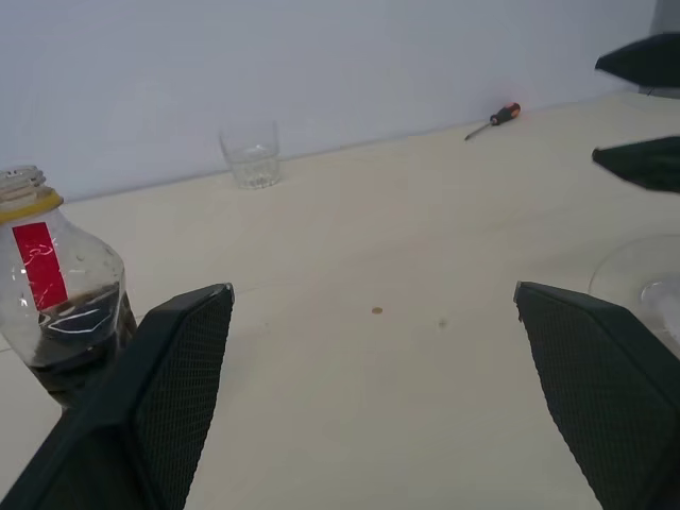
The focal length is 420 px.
Q: Which way should the gripper drift, left or right, to bump into the red strip?
A: left
Q: In a selfie-style mirrored version of this photo, is the red strip on the left side?
A: no
